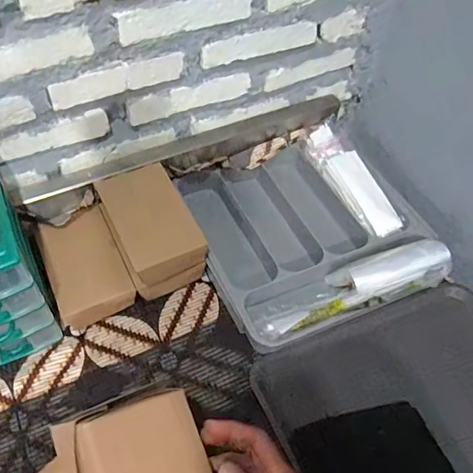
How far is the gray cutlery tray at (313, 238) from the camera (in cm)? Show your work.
Edges: (211, 280), (407, 202)
True span ≈ 33.2 cm
Span in pixels = √((407 - 211)² + (280 - 202)²) = 211 px
Focal length ≈ 480 px
Distance = focal length · true span / span in pixels = 480 · 33.2 / 211 = 75.5 cm
